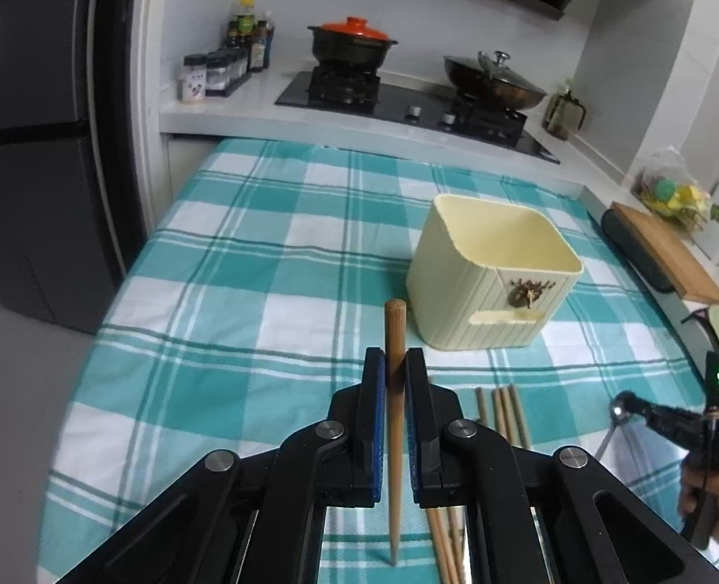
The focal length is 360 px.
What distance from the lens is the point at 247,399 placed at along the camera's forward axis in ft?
1.00

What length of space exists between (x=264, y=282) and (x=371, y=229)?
0.628 feet

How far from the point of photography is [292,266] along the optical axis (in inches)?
17.28

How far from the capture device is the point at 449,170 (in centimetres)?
72.8

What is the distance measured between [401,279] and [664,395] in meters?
0.44

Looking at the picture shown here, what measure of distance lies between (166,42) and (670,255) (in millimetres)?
1145

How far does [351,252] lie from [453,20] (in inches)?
40.37

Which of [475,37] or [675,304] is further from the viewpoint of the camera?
[475,37]

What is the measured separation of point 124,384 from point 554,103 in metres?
1.48

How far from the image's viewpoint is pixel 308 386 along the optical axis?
1.075ft

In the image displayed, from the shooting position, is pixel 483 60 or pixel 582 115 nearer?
pixel 483 60

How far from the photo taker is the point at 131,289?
0.36 metres

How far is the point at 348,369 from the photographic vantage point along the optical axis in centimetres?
34.7

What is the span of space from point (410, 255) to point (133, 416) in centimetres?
39.9

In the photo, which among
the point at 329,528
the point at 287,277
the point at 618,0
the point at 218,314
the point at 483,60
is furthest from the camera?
the point at 618,0

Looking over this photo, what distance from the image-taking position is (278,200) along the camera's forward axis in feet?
1.77

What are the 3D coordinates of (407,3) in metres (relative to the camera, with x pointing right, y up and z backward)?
(0.136, 0.950, -0.892)

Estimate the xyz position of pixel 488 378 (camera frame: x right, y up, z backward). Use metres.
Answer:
(0.139, -0.097, -0.366)

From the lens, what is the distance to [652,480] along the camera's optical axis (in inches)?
10.78

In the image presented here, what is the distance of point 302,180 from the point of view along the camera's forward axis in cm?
59.5

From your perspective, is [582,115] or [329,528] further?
[582,115]

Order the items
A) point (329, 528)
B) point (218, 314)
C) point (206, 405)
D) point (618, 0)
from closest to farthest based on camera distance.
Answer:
point (329, 528)
point (206, 405)
point (218, 314)
point (618, 0)

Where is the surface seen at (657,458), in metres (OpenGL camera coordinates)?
(0.363, -0.221, -0.295)
